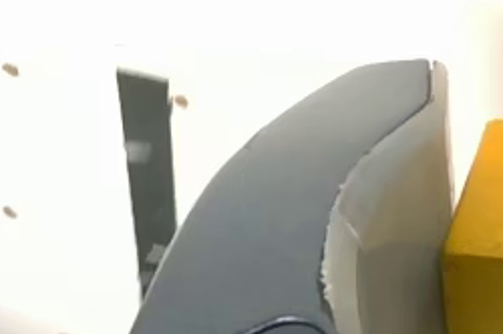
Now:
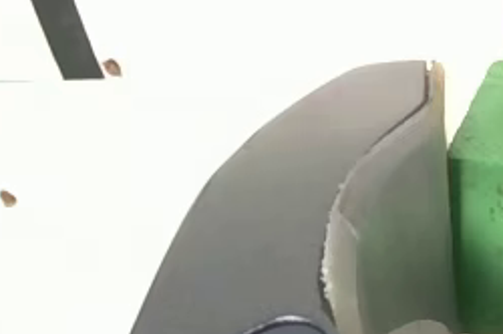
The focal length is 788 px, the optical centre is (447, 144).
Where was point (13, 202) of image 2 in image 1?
out of view
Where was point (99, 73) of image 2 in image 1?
out of view
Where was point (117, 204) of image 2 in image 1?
out of view
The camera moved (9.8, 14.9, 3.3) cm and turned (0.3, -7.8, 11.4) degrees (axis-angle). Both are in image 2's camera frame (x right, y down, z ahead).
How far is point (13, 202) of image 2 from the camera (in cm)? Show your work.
Same point in image 1: out of view, so can't triangulate
Depth ≈ 37.1 cm
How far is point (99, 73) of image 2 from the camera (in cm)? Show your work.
Same point in image 1: out of view, so can't triangulate
Depth ≈ 32.2 cm
